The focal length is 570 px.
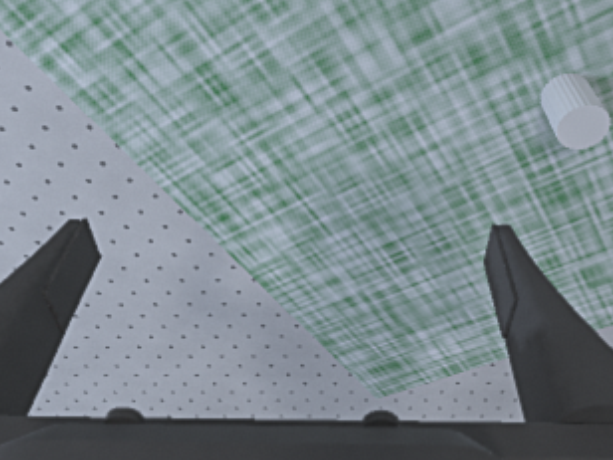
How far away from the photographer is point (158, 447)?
2.81 inches

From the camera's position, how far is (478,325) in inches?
10.84

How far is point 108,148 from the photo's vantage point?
22.1 cm

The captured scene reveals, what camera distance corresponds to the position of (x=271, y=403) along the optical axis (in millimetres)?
335

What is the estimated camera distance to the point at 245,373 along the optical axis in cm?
31.7

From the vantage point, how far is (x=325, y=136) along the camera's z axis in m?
0.21

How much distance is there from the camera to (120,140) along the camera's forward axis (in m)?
0.22

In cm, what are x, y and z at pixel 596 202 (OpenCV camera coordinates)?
(11.6, -1.1, 21.9)

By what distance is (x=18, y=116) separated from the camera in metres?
0.21

